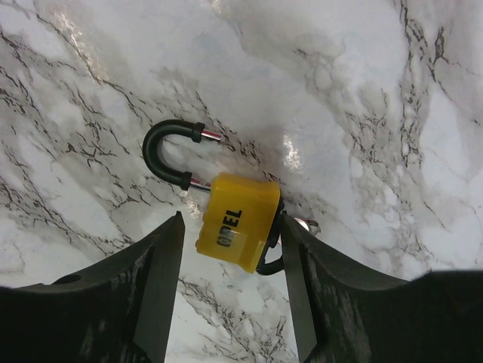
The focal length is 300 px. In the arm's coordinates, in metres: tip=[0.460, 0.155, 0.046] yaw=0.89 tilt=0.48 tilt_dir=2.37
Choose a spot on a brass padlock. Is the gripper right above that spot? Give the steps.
Brass padlock: at (240, 230)
Spot straight below the gripper: (231, 221)
Offset right in the image: about 0.004 m
Offset up in the image: about -0.005 m
Image right, in the arm's axes = (cos(yaw), sin(yaw)) = (cos(0.89), sin(0.89)) = (0.629, 0.777)
Image up, in the arm's axes = (-sin(yaw), cos(yaw)) = (-0.777, 0.629)
Move = offset right * image right + offset up * image up = 0.004 * (0.629, 0.777) + (-0.005) * (-0.777, 0.629) = (0.006, 0.000) m
New position = tip + move = (0.460, 0.155) + (0.006, 0.000) = (0.466, 0.155) m
Distance to move = sqrt(0.006^2 + 0.000^2) = 0.006 m
Lined up (within 0.02 m)? 0.006 < 0.02, so yes
